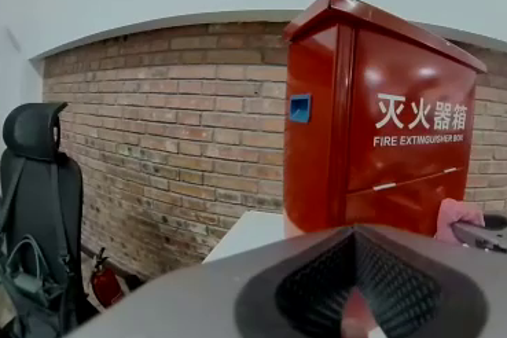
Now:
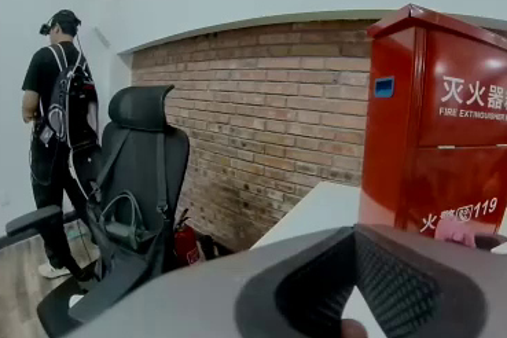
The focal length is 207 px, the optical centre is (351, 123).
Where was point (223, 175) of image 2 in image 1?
[138, 206]
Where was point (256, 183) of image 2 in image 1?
[174, 215]
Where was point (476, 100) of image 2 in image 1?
[420, 123]
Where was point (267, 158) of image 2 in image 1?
[183, 186]
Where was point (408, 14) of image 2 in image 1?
[328, 4]
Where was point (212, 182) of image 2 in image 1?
[128, 214]
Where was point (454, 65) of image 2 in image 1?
[387, 74]
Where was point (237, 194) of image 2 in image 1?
[156, 228]
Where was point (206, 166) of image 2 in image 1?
[120, 196]
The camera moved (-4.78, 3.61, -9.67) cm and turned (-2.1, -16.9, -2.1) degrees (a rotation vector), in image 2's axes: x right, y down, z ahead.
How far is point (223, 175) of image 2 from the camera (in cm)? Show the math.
Same point in image 1: (138, 206)
Lens distortion: too large to triangulate
Depth by eye: about 108.3 cm
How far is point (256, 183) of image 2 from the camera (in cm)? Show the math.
Same point in image 1: (174, 215)
Lens distortion: too large to triangulate
Depth by eye: about 102.1 cm
